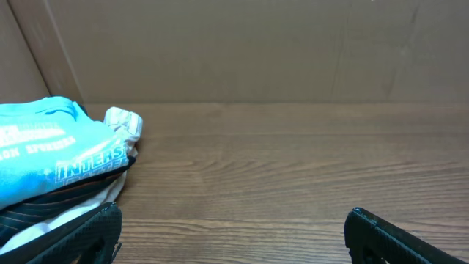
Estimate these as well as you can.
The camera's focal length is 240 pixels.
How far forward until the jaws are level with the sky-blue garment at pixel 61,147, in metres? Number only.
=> 0.148
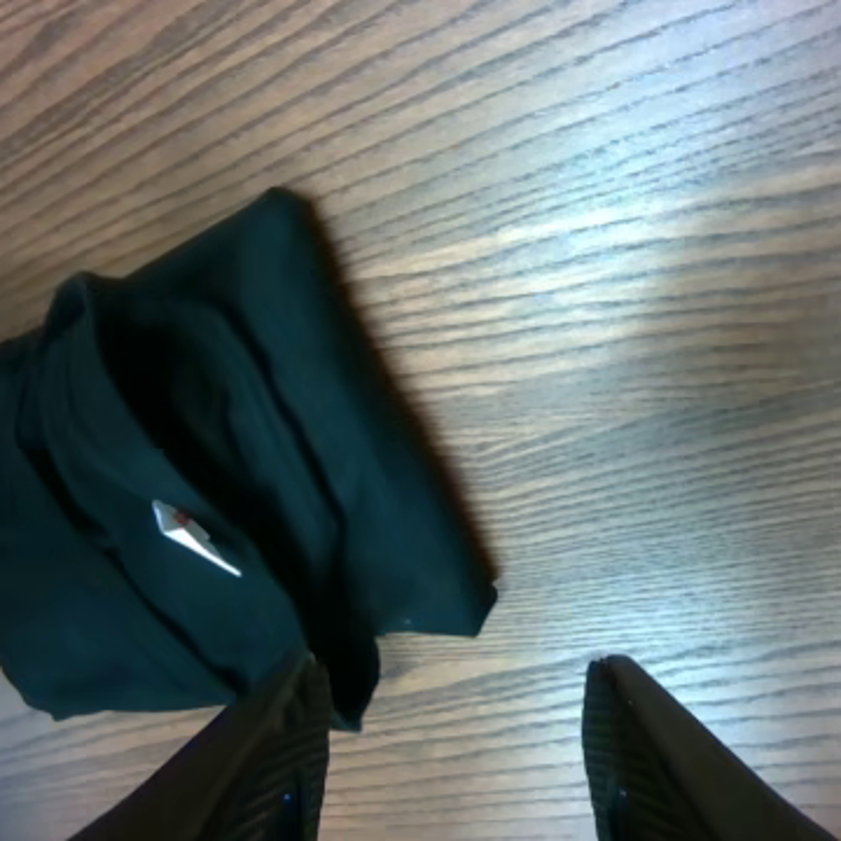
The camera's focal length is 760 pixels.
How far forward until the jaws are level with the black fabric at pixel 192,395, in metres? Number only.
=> 0.177
